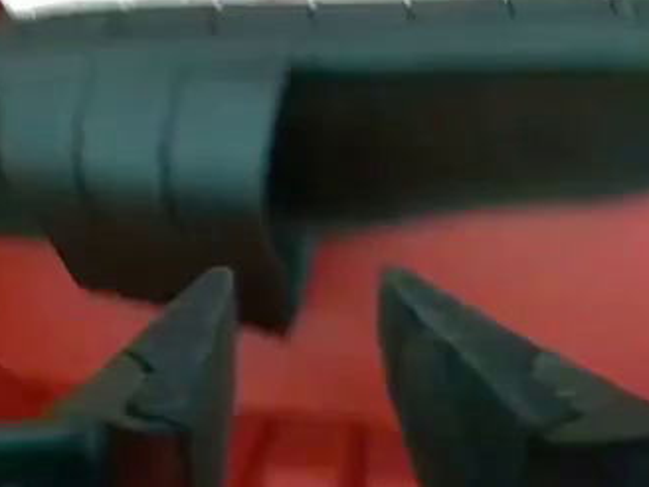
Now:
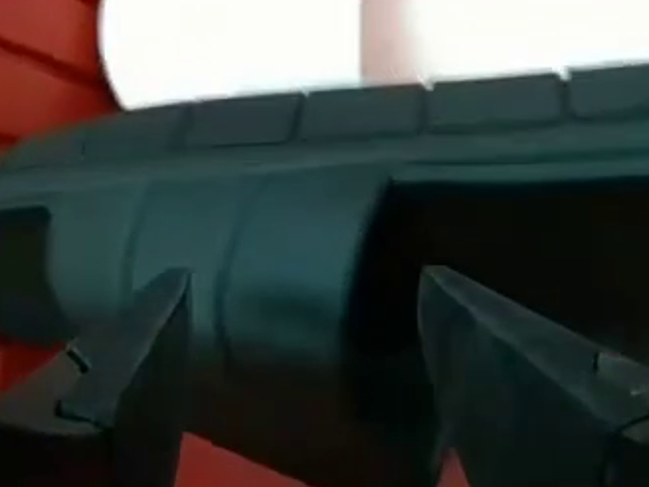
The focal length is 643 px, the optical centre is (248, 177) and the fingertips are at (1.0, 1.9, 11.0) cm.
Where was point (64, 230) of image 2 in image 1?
[11, 108]
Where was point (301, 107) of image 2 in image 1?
[215, 16]
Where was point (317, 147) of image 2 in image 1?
[231, 38]
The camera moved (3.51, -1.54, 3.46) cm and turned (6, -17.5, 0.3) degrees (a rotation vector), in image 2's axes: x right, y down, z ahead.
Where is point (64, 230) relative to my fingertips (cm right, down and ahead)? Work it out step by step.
In image 1: (11, 108)
Lens distortion: small
Corrected for the turn = (11, 108) rotated by (-6, 17.5, -0.3) degrees = (218, 179)
Shift in x = 218 - 64 = 154 px
Pixels from centre = 218 - 248 = -30 px
Depth = (focal length · move right - pixels from centre · move ahead) / shift = (643 · 3.51 - (-30) · 3.46) / 154 = (2256.93 - (-103.8)) / 154 = 2360.73 / 154 = 15.3 cm
Right of the camera = (x - centre x) · depth / focal length = (64 - 248) · 15.3 / 643 = -4.4 cm
Down from the camera = (y - centre y) · depth / focal length = (230 - 177) · 15.3 / 643 = 1.3 cm
From the fingertips = (right, down, depth) - fingertips = (-4.4, 1.3, 15.3) - (1.0, 1.9, 11.0) = (-5.4, -0.6, 4.3) cm
Between the fingers? no
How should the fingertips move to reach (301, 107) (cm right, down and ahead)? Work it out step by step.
In image 1: (215, 16)
Lens distortion: small
Corrected for the turn = (215, 16) rotated by (-6, 17.5, -0.3) degrees = (413, 82)
Shift in x = 413 - 301 = 112 px
Pixels from centre = 413 - 248 = 165 px
Depth = (focal length · move right - pixels from centre · move ahead) / shift = (643 · 3.51 - 165 · 3.46) / 112 = (2256.93 - 570.9) / 112 = 1686.03 / 112 = 15.1 cm
Right of the camera = (x - centre x) · depth / focal length = (301 - 248) · 15.1 / 643 = 1.2 cm
Down from the camera = (y - centre y) · depth / focal length = (107 - 177) · 15.1 / 643 = -1.6 cm
From the fingertips = (right, down, depth) - fingertips = (1.2, -1.6, 15.1) - (1.0, 1.9, 11.0) = (0.2, -3.5, 4.1) cm
Between the fingers? no
